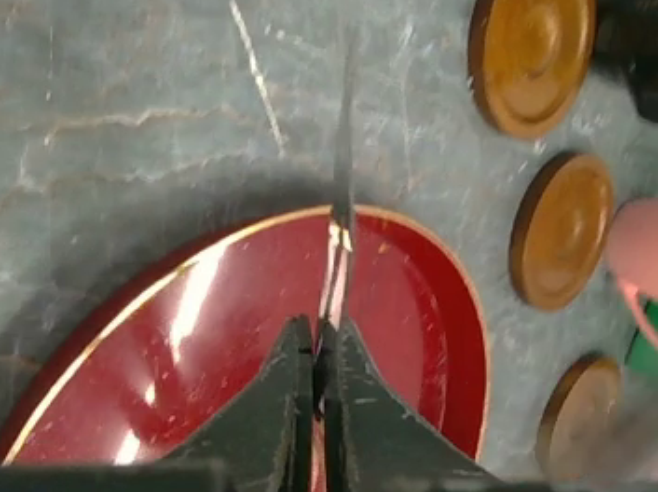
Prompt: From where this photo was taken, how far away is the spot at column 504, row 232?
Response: About 44.9 centimeters.

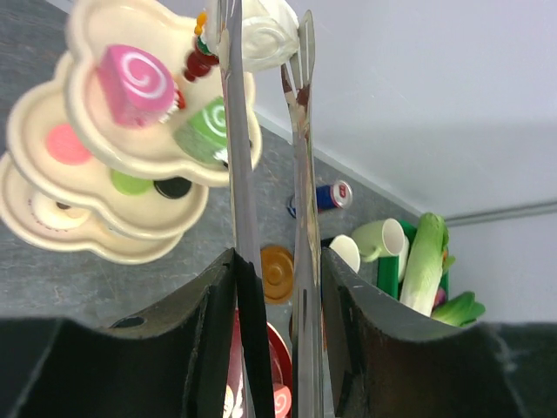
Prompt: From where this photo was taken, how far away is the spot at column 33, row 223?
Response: About 42.6 centimeters.

